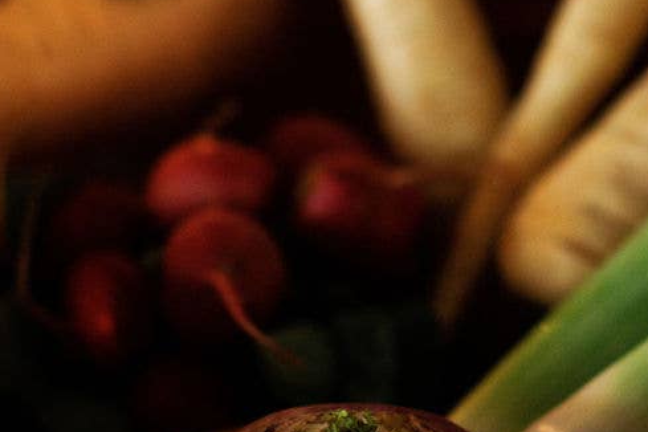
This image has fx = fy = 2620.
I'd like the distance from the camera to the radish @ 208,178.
Approximately 29.9 inches.
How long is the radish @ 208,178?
Approximately 1.5 inches.
